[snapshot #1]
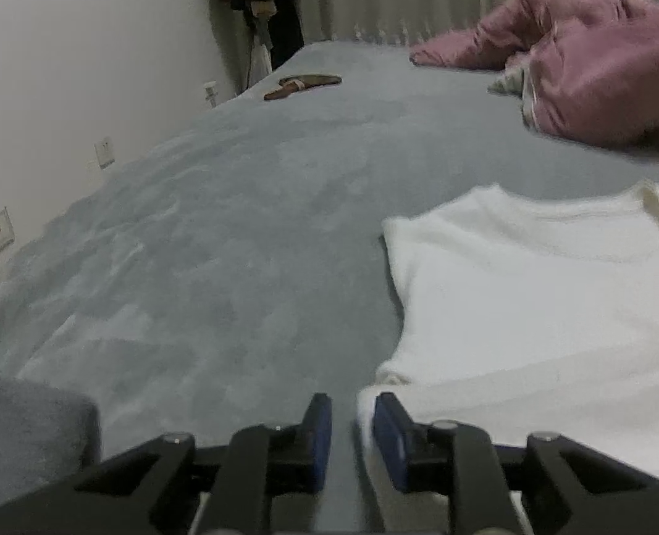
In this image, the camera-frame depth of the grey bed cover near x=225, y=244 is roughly 30.5cm.
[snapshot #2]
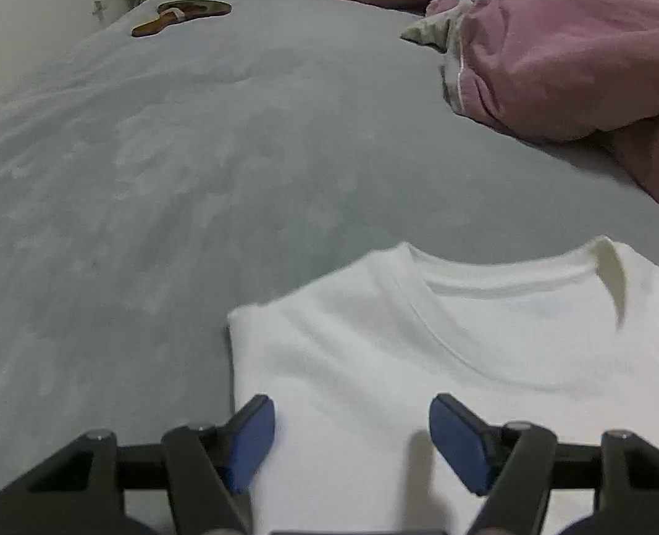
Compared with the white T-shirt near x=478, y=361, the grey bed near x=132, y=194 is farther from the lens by 6.9cm.
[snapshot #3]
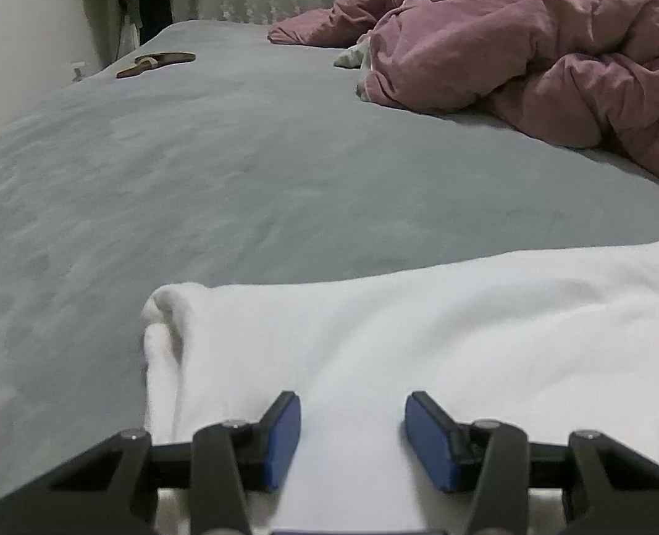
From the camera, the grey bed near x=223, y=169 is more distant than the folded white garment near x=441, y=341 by 17.3cm.
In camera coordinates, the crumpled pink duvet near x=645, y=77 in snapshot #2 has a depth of 31.5cm.
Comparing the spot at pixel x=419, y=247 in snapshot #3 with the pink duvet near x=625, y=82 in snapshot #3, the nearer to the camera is the spot at pixel x=419, y=247 in snapshot #3.
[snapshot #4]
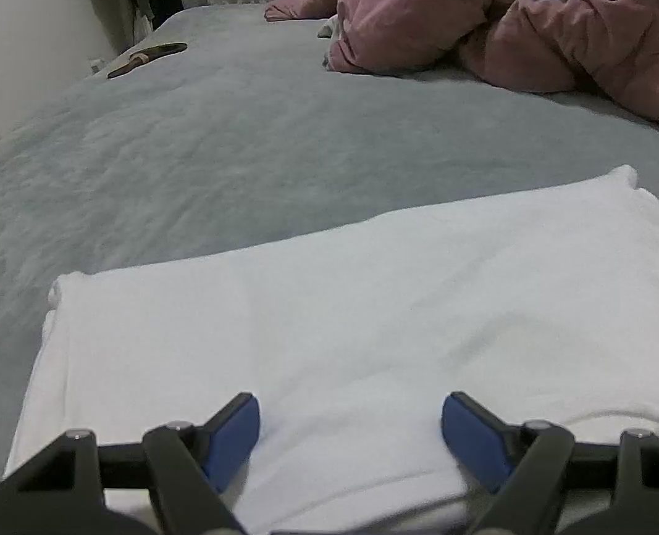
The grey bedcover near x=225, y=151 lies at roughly 37.7cm from the camera.
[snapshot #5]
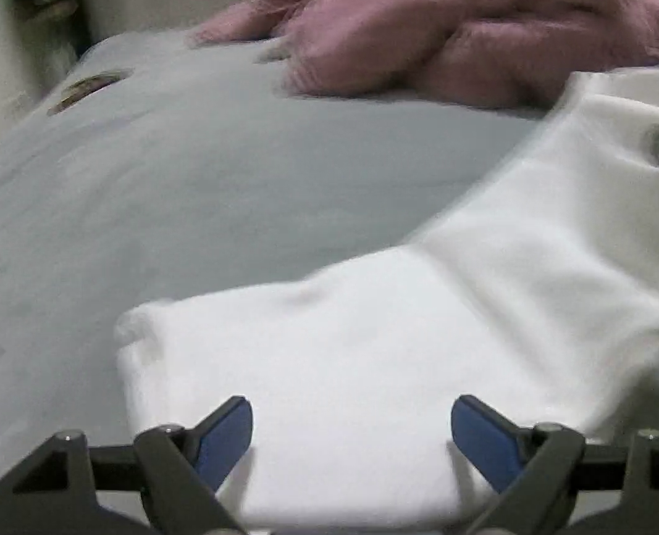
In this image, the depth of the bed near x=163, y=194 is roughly 38.0cm.
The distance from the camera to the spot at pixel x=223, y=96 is 61.6cm.
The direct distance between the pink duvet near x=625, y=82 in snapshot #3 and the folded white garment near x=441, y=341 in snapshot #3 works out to 42.8cm.
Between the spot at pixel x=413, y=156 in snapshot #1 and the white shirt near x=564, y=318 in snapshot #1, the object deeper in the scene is the spot at pixel x=413, y=156 in snapshot #1.
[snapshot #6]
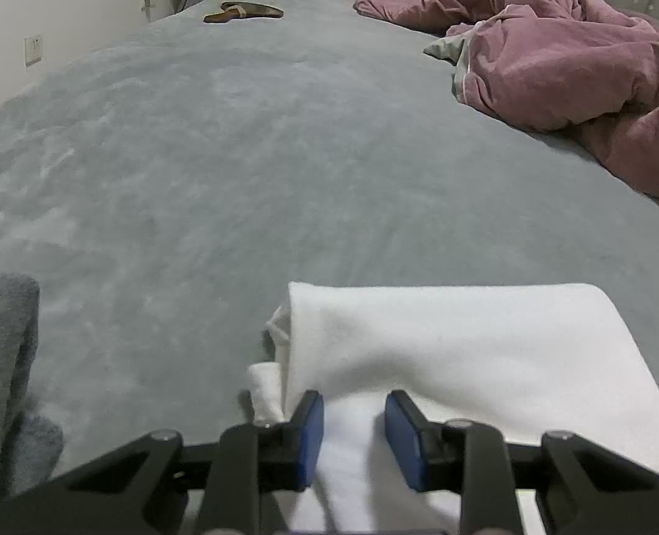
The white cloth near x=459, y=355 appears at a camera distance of 15.4cm.
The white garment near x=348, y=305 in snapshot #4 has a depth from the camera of 19.6cm.
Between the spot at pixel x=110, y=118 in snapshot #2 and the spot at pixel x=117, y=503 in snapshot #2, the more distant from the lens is the spot at pixel x=110, y=118 in snapshot #2.
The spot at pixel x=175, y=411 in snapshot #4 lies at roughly 15.6cm from the camera.
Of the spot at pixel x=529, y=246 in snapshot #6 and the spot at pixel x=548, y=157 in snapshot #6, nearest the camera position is the spot at pixel x=529, y=246 in snapshot #6.
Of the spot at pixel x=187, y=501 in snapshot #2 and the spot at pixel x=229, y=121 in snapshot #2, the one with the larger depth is the spot at pixel x=229, y=121 in snapshot #2.
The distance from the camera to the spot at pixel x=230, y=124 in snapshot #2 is 34.5cm.
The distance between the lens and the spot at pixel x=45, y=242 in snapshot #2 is 22.0cm.
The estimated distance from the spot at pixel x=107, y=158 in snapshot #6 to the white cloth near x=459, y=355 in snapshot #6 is 26.2cm.
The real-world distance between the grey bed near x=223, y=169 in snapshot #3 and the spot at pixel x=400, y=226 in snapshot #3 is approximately 15.4cm.
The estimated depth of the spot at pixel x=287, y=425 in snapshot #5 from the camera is 17.9cm.
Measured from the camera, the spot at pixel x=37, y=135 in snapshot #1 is 101.9cm away.
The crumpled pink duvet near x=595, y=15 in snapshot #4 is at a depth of 35.6cm.
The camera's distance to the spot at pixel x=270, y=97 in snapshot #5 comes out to 58.9cm.
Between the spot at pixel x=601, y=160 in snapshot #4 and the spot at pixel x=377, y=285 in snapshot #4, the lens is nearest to the spot at pixel x=377, y=285 in snapshot #4.
